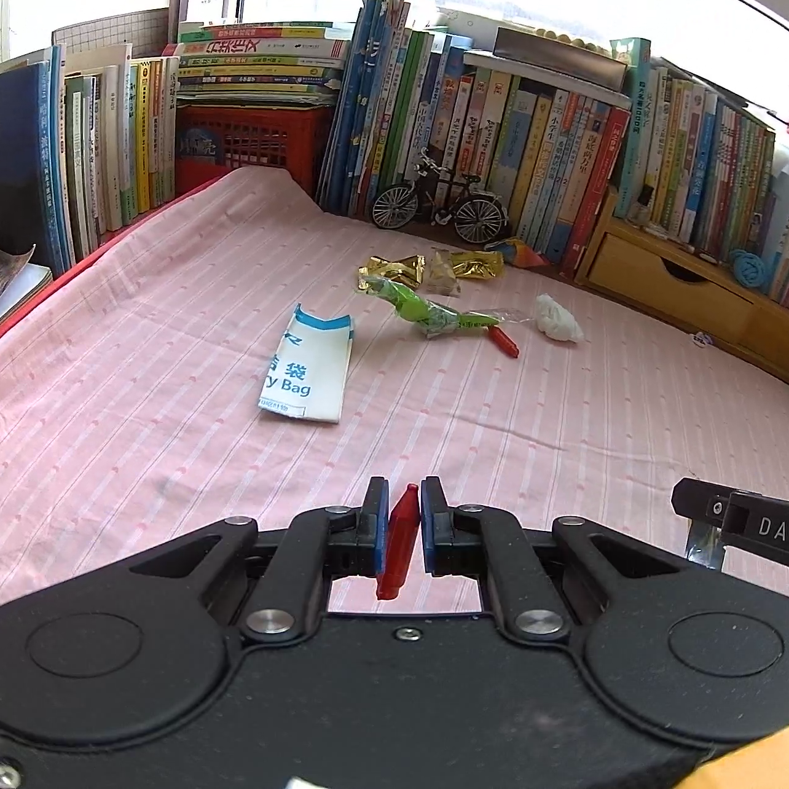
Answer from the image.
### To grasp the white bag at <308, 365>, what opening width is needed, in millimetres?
62 mm.

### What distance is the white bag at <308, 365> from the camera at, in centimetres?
37.2 cm.

